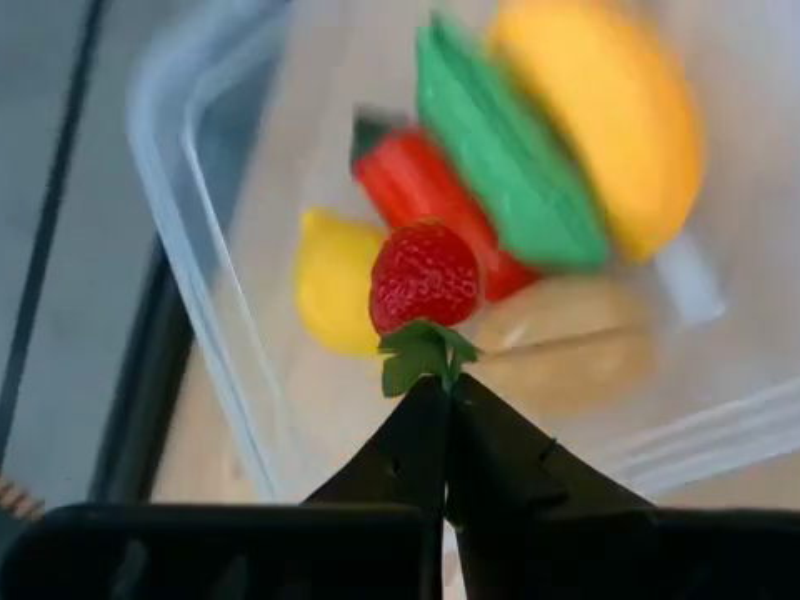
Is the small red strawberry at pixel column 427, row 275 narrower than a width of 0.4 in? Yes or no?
no

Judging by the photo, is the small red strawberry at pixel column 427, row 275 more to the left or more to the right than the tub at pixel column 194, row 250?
right

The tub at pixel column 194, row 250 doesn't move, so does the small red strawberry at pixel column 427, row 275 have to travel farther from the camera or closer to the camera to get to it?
farther

